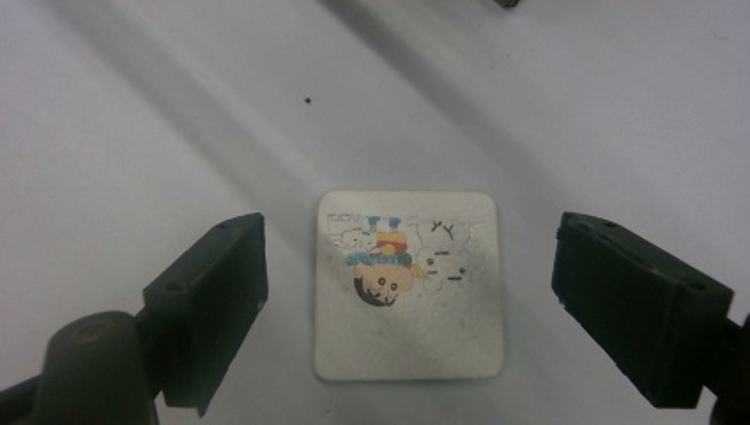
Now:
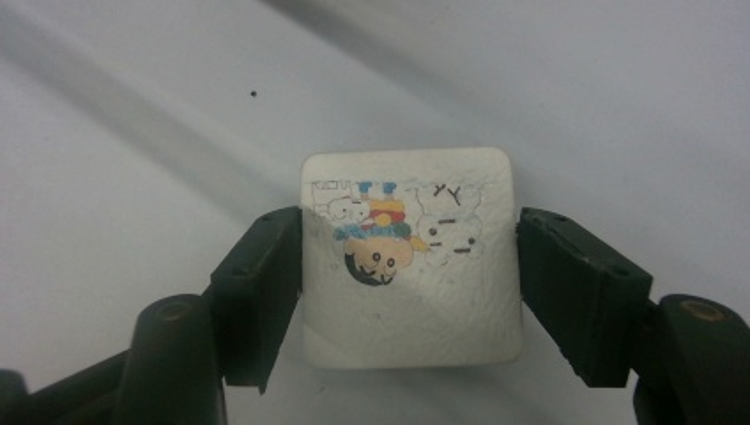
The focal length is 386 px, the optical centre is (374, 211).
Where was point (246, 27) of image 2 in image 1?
[311, 33]
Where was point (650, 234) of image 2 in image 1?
hidden
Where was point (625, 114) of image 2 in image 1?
[654, 193]
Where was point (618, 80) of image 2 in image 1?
[652, 160]
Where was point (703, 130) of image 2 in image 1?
[720, 222]
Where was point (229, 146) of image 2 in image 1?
[274, 147]
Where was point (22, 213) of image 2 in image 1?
[46, 173]
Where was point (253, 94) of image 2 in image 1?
[307, 101]
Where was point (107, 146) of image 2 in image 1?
[148, 121]
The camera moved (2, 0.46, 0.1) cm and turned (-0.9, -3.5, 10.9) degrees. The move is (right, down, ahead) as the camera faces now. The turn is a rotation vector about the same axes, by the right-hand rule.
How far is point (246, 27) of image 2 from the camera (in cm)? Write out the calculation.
Same point in image 1: (311, 33)
Lens distortion: small
With the camera's turn undone = (311, 33) rotated by (0.9, 3.5, -10.9) degrees = (302, 40)
Disparity in x = 302 − 246 = 56 px
Pixels from centre = 302 − 374 = -72 px
Depth = (focal length × move right − pixels from centre × move ahead) ÷ disparity = (386 × 2 − (-72) × 0.1) ÷ 56 = (772 − (-7.2)) ÷ 56 = 779.2 ÷ 56 = 13.9 cm
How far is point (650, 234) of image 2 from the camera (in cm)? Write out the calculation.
Same point in image 1: hidden, so can't triangulate
Depth ≈ 12.0 cm
